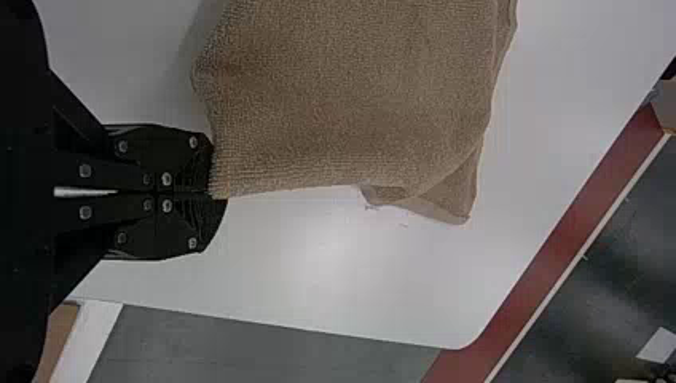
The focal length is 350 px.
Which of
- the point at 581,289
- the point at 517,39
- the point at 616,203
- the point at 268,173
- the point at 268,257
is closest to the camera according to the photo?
the point at 268,173

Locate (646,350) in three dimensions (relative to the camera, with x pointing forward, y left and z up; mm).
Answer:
(4805, -4234, -2237)

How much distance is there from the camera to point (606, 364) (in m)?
4.160

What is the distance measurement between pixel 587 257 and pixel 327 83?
122.76 inches

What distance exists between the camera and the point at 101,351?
42.25 inches

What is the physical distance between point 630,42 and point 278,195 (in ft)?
1.436

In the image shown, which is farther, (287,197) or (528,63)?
(528,63)

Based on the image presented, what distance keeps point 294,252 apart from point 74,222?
191 millimetres

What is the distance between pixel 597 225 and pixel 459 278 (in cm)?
266.4

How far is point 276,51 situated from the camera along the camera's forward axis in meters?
0.189

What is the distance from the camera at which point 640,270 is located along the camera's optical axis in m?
3.344

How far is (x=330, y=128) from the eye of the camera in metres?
0.206

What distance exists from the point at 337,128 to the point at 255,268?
5.60 inches

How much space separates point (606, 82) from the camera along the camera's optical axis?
406mm

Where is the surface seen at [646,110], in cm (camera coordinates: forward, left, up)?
(214.6, -189.6, 49.5)

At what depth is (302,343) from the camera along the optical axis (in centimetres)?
149.9

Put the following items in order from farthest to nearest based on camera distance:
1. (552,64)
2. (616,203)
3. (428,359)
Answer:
1. (616,203)
2. (428,359)
3. (552,64)

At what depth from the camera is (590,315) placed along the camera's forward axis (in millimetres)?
3194

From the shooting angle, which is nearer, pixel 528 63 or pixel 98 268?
pixel 98 268

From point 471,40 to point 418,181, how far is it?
0.120 metres

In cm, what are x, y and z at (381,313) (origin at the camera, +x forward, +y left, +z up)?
(38.3, -4.3, -13.7)

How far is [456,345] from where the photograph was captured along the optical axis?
0.492 metres

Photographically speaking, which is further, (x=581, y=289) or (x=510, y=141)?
(x=581, y=289)
